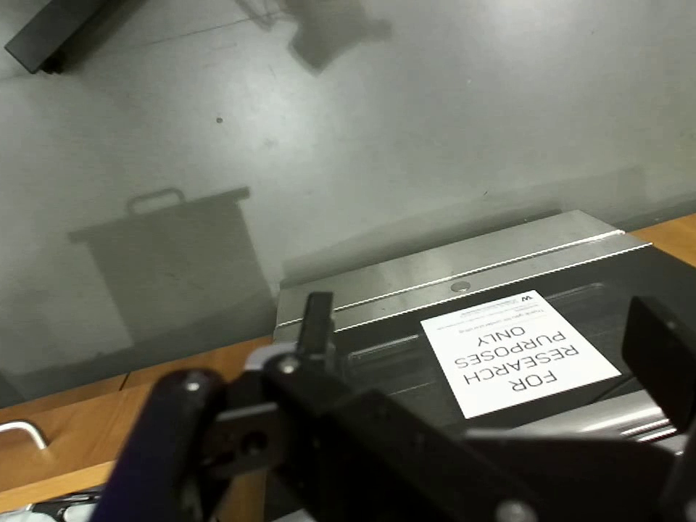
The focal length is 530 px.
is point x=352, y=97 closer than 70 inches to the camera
yes
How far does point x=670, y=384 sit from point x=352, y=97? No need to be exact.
approximately 45 inches
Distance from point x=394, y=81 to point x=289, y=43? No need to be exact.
approximately 10 inches
